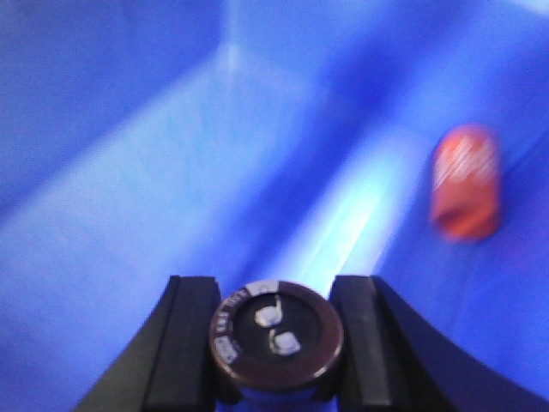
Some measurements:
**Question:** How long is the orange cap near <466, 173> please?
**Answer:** 9.0 centimeters

